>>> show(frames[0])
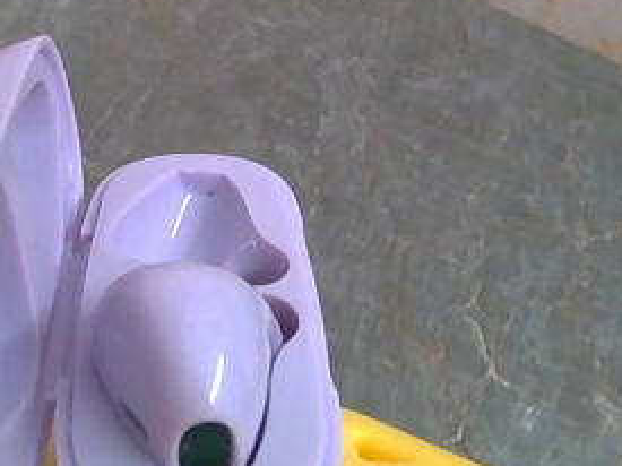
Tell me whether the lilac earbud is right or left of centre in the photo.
left
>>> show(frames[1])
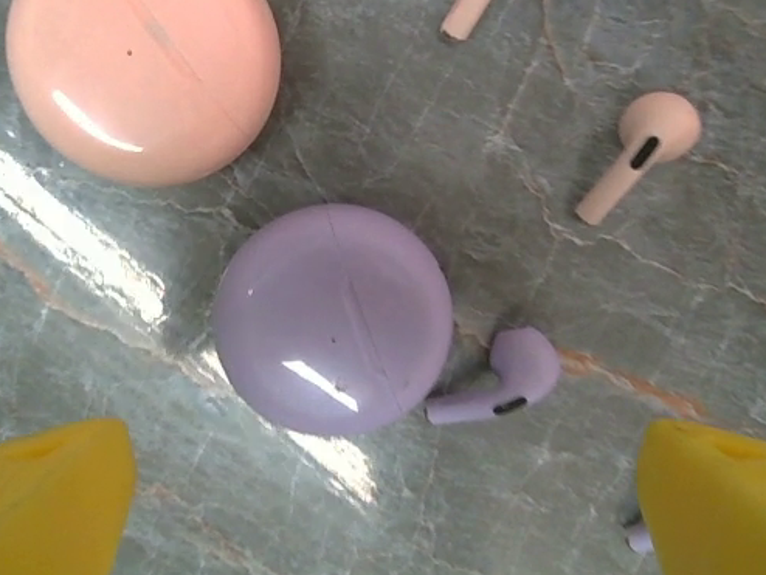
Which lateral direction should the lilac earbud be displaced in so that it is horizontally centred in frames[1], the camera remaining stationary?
left
